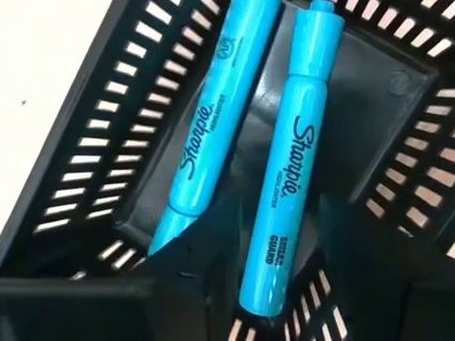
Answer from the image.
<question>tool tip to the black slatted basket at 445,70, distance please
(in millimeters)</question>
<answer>Close to 82 mm.</answer>
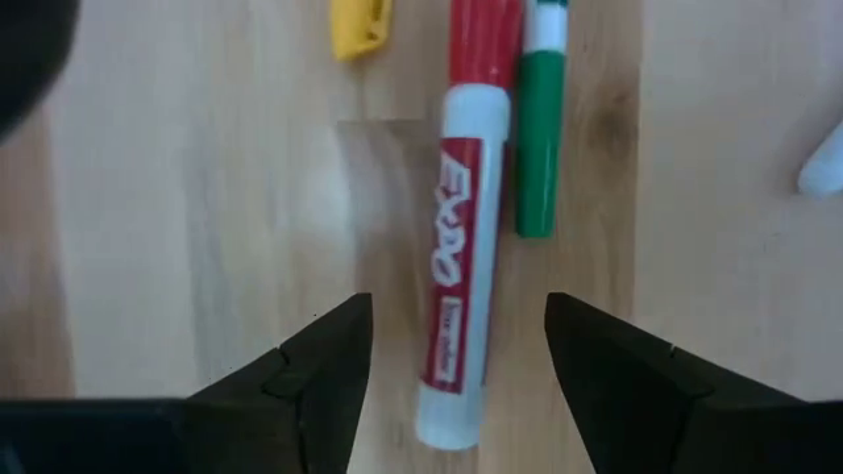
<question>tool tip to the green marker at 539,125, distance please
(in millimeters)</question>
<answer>Close to 52 mm.</answer>
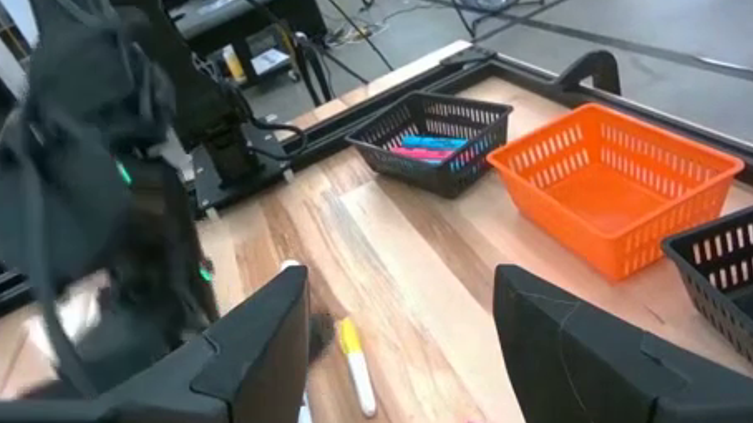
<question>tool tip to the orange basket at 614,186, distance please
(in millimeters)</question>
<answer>Close to 405 mm.</answer>
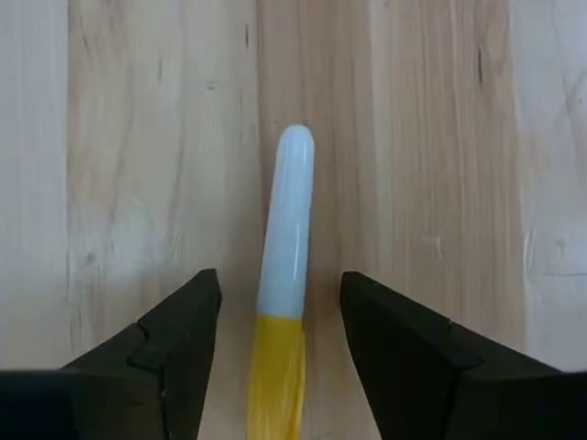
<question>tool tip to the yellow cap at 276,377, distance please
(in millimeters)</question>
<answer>Close to 22 mm.</answer>
